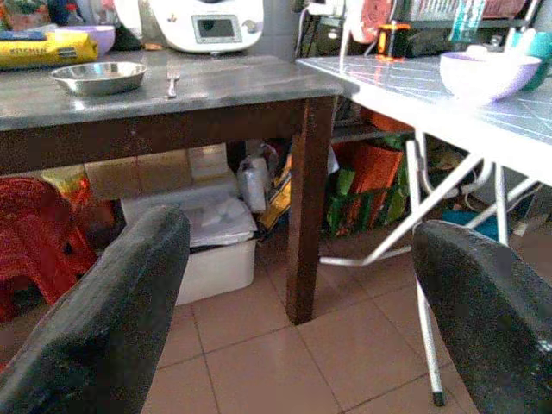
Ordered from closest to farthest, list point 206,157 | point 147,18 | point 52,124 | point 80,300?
point 80,300, point 52,124, point 147,18, point 206,157

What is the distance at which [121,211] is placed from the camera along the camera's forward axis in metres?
1.195

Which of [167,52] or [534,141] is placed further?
[167,52]

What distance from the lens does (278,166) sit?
1.215m

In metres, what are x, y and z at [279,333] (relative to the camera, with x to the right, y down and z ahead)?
(0.005, 0.372, 1.038)

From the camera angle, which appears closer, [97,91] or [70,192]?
[97,91]

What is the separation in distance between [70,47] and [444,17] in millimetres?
1045

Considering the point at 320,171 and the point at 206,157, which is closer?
the point at 320,171

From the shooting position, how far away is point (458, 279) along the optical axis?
8.1 cm

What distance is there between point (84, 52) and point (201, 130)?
408 mm

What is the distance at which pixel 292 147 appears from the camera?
788 mm

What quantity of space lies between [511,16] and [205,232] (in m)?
1.214

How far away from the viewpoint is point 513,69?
0.523 meters

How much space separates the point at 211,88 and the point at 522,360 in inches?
25.21

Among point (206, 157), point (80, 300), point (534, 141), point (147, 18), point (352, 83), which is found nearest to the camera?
point (80, 300)

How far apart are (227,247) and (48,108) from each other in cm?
65.6

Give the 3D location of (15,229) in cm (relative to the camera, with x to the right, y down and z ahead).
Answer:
(-55.6, 4.7, 74.3)

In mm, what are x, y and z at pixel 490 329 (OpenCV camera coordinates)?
(43, 25, 70)

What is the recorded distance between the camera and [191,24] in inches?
34.88

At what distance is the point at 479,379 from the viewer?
2.90 inches

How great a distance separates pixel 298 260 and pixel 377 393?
391 millimetres

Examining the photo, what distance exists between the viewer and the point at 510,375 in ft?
0.214

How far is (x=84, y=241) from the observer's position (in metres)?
1.050
